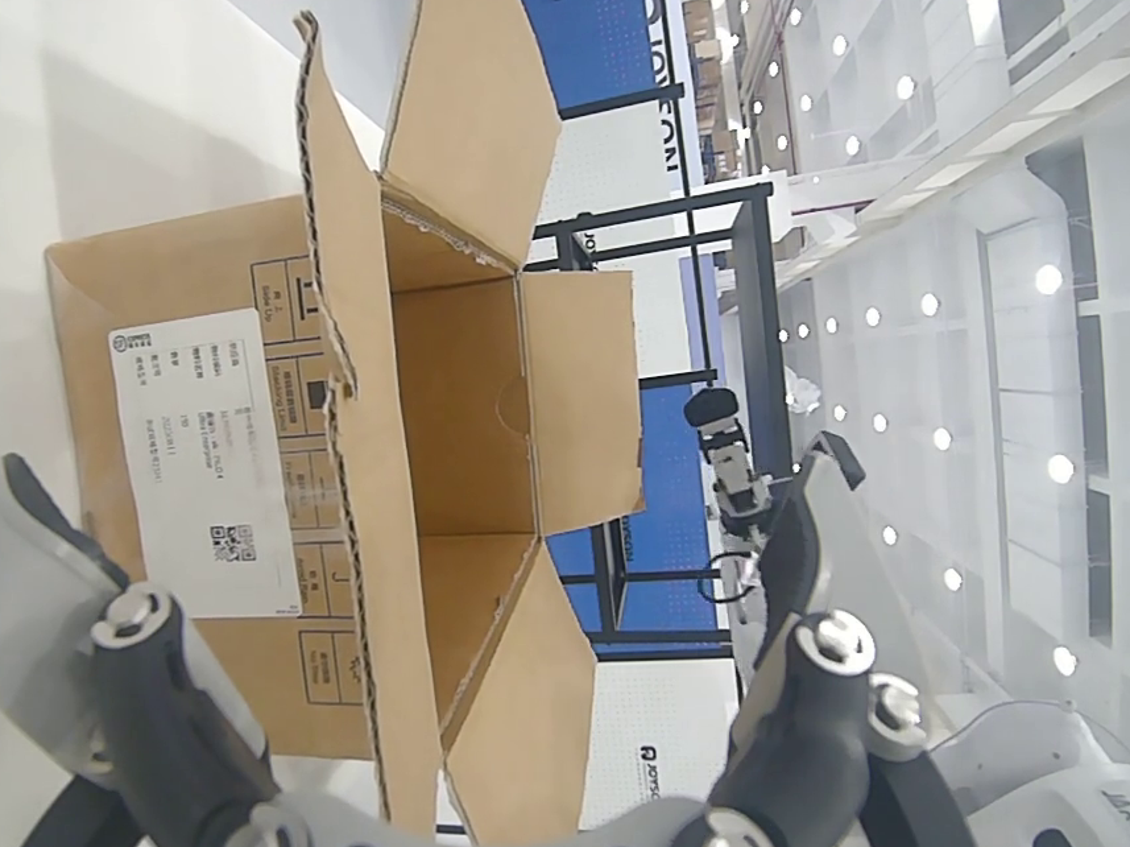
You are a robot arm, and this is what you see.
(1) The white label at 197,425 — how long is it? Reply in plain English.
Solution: Maybe 12.9 cm.
